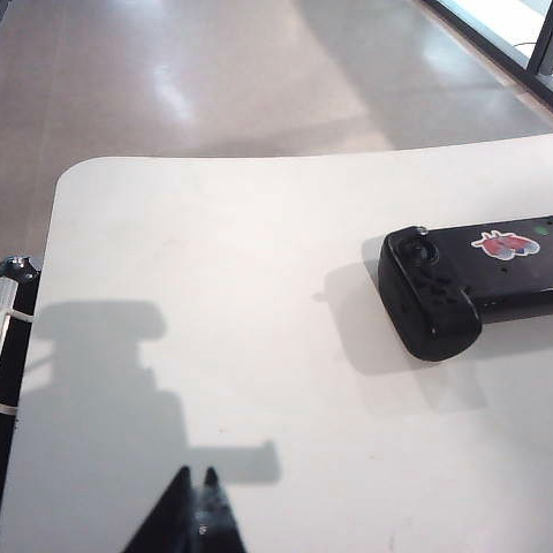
For the fingers to line up with the red cartoon sticker, the hand should shift 0.203 m to the right.
Projected onto the approach axis, the distance from the fingertips to the red cartoon sticker comes to 0.308 m.
